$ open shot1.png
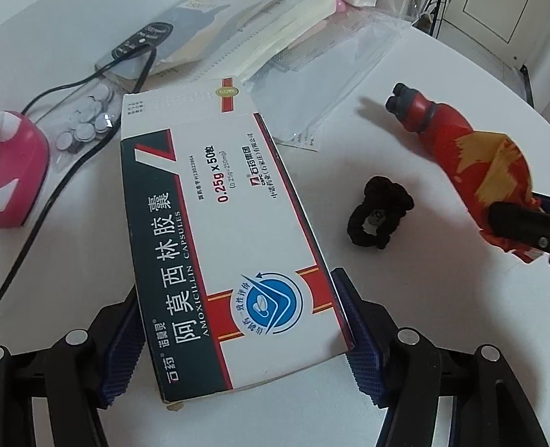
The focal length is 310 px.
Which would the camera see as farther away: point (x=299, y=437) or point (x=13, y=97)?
Point (x=13, y=97) is further.
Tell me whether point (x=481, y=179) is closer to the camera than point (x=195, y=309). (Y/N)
N
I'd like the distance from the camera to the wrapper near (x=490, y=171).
I'd estimate 12.9 cm.
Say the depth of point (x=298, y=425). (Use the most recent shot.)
Estimated at 13.2 cm.
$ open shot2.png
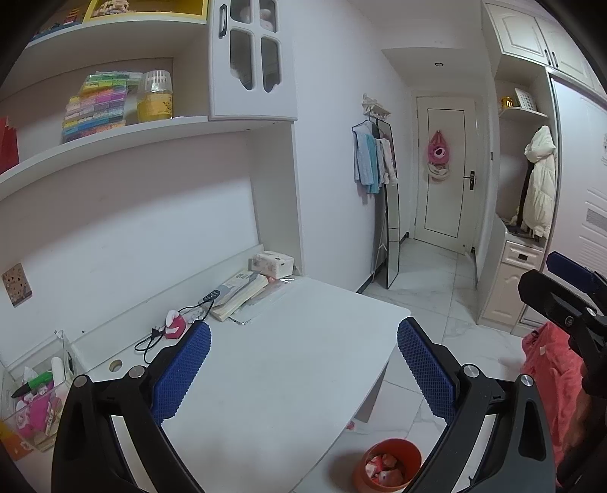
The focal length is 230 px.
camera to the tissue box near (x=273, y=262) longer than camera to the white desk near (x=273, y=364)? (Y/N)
Y
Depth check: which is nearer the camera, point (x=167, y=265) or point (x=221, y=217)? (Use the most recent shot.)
The closer one is point (x=167, y=265).
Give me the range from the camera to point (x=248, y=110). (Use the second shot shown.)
Depth: 46.1 cm.
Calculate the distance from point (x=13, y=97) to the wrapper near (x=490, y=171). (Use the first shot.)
Looks like 33.9 cm.
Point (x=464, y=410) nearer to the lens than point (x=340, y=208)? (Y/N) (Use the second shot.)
Y
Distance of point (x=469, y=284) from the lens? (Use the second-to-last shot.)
It's about 17.3 cm away.
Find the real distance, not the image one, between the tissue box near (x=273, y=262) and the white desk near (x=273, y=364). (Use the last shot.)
Estimated: 35.9 cm.
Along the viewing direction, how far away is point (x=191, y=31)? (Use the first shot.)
About 20.8 cm from the camera.
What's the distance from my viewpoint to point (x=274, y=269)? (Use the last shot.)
The depth is 77.1 cm.
